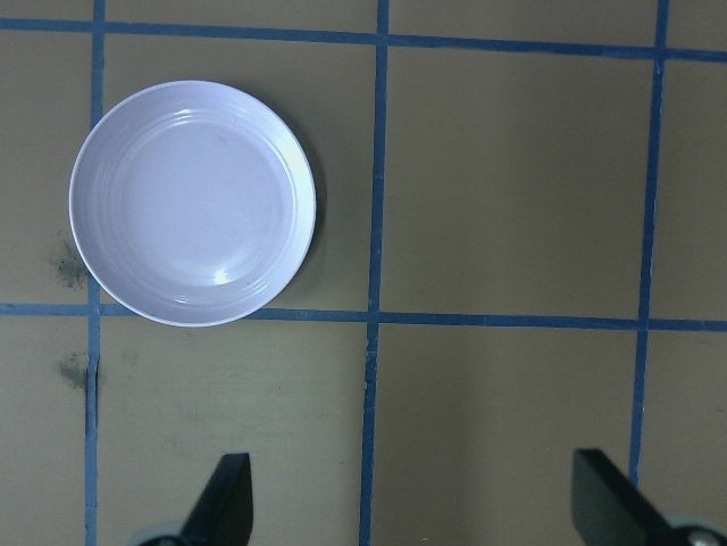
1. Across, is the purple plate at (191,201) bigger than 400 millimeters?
no
